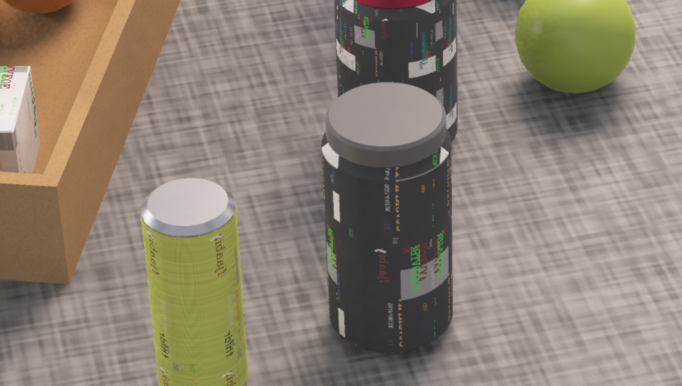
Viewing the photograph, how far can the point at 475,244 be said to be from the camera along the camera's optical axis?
1523 mm

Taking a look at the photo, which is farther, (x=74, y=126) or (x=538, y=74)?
(x=538, y=74)

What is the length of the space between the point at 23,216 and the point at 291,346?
18.4 centimetres

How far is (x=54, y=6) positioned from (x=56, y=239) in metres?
0.298

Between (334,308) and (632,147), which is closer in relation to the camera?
(334,308)

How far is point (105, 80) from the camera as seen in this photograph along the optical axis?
1.564 meters

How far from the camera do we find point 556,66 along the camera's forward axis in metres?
1.618

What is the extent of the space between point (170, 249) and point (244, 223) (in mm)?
221

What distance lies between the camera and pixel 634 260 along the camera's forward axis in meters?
1.504

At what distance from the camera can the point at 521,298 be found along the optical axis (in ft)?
4.847

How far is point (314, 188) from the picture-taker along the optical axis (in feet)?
5.175

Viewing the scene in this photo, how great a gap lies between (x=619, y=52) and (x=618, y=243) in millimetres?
162

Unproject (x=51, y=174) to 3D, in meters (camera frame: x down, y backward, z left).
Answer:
(-0.011, -1.470, 0.176)

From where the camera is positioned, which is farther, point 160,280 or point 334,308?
point 334,308

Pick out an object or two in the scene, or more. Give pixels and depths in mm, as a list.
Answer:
- jar (388, 217): 1373 mm

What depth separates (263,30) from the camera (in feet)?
5.696

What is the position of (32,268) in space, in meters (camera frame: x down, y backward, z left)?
(0.047, -1.501, 0.192)

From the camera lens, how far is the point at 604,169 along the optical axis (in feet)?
5.196
